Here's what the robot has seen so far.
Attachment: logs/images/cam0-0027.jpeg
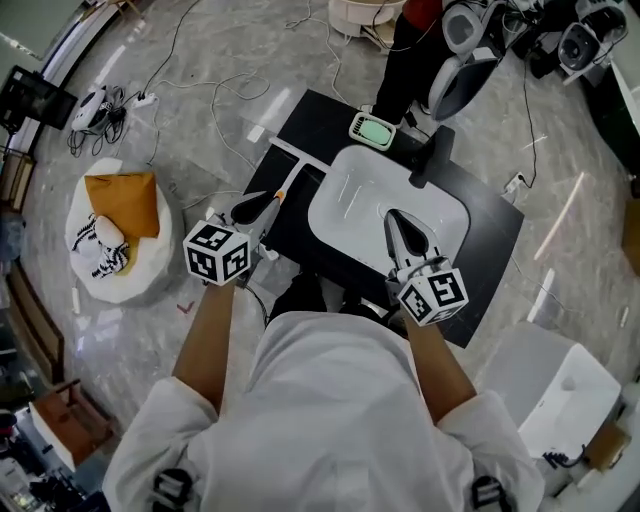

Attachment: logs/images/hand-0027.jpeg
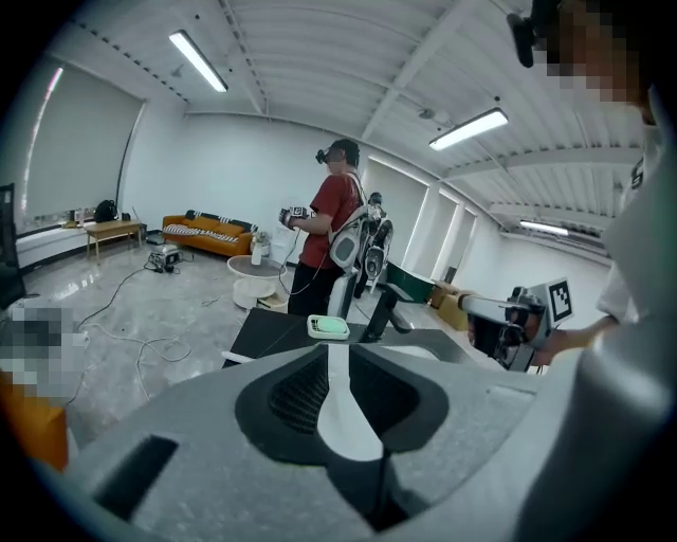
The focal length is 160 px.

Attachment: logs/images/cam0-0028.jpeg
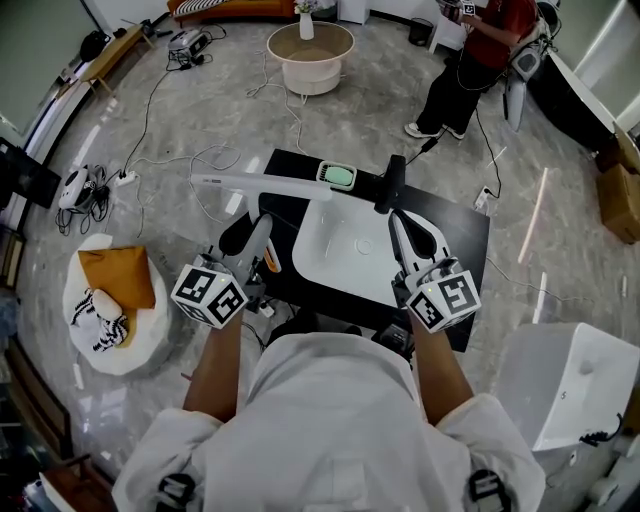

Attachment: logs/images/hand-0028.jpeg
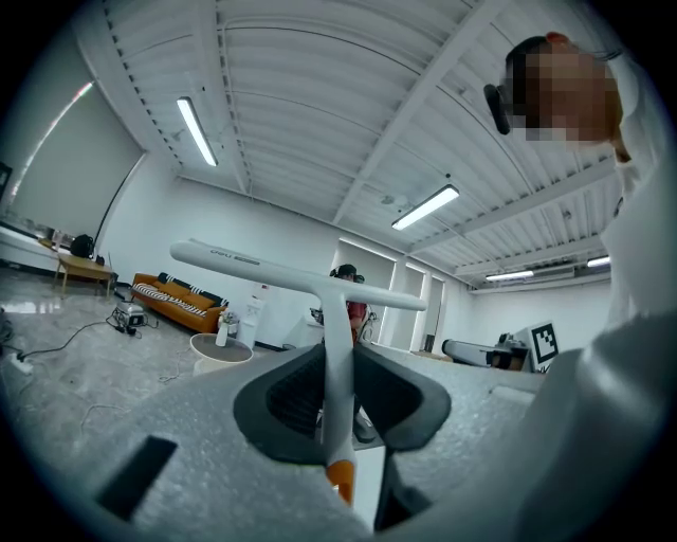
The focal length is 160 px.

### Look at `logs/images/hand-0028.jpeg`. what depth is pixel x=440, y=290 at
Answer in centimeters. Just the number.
435

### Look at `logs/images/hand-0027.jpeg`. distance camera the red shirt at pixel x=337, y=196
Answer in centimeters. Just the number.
78

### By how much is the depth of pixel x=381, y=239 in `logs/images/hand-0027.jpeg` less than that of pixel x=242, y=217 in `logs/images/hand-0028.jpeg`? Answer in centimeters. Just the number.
39

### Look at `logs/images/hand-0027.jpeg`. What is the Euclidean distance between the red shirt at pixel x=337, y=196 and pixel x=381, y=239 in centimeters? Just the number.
188

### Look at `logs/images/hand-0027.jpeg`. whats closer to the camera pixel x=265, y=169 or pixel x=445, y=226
pixel x=265, y=169

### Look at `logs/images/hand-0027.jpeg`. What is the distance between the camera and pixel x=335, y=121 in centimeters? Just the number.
230

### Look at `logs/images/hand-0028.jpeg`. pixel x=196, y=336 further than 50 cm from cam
yes

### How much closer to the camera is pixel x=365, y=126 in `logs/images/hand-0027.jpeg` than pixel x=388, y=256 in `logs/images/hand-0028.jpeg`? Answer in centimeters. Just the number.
163

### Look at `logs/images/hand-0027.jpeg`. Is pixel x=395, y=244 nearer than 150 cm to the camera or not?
no

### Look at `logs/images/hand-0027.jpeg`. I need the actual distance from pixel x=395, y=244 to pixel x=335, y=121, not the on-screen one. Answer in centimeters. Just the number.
284

